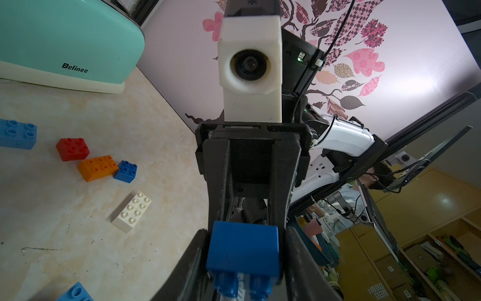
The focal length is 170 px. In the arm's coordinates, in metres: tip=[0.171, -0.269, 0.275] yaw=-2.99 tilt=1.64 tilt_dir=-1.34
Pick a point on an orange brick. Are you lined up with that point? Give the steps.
Orange brick: at (99, 167)
Spot straight below the gripper: below the picture
Gap right in the picture ≈ -0.130 m
Gap up in the picture ≈ 0.196 m
Picture right, in the arm's axes = (cos(yaw), sin(yaw)) = (cos(-2.99), sin(-2.99)) = (-0.989, -0.151)
Picture up, in the arm's axes = (-sin(yaw), cos(yaw)) = (0.151, -0.989)
Move = gap right × picture right + gap up × picture up = -0.130 × (-0.989, -0.151) + 0.196 × (0.151, -0.989) = (0.158, -0.174) m
Goal = tip + move = (0.171, -0.269) + (0.158, -0.174) = (0.329, -0.443) m
Distance to move = √(0.158² + (-0.174)²) = 0.235 m
Lined up (within 0.02 m)? 0.235 ≥ 0.02, so no
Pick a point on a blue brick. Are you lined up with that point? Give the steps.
Blue brick: at (126, 173)
Spot straight below the gripper: below the picture
Gap right in the picture ≈ -0.094 m
Gap up in the picture ≈ 0.221 m
Picture right, in the arm's axes = (cos(yaw), sin(yaw)) = (cos(-2.99), sin(-2.99)) = (-0.989, -0.151)
Picture up, in the arm's axes = (-sin(yaw), cos(yaw)) = (0.151, -0.989)
Move = gap right × picture right + gap up × picture up = -0.094 × (-0.989, -0.151) + 0.221 × (0.151, -0.989) = (0.126, -0.204) m
Goal = tip + move = (0.171, -0.269) + (0.126, -0.204) = (0.297, -0.473) m
Distance to move = √(0.126² + (-0.204)²) = 0.240 m
Lined up (within 0.02 m)? 0.240 ≥ 0.02, so no
